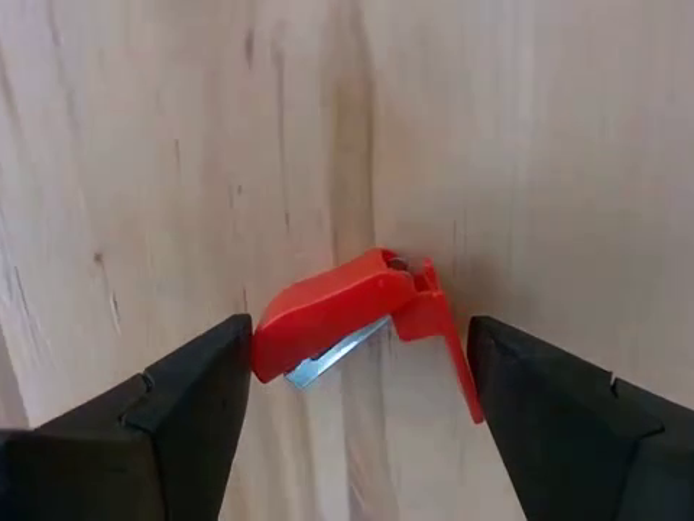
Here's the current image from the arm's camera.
(1) Which way, up or down in the wrist camera picture, should the jaws move so they point straight at the red staple remover at <353, 314>?
Solution: Up.
